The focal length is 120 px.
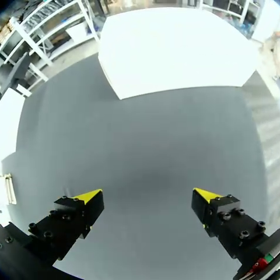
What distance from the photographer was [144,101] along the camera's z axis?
11.56 inches

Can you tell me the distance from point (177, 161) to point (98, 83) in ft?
1.032

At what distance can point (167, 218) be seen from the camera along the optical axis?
216 mm

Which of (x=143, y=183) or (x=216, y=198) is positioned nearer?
(x=216, y=198)

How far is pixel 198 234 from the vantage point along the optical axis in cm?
19.1

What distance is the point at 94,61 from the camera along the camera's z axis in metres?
0.380

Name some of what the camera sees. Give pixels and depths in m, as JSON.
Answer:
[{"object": "bin", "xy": [175, 49], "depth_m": 0.175}]

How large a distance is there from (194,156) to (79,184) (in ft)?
0.904

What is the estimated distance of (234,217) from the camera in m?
0.046

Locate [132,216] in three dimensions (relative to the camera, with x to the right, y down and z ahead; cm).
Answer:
(-1.9, 16.4, 22.9)

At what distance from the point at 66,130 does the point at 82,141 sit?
7.7 centimetres

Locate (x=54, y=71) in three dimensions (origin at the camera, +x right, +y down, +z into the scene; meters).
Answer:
(-1.591, -1.272, 1.611)

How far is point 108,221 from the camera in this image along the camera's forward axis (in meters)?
0.233

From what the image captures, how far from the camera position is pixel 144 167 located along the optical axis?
254 mm

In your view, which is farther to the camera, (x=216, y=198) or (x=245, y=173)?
(x=245, y=173)

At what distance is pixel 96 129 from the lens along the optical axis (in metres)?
0.295

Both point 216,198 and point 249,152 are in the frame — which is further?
point 249,152
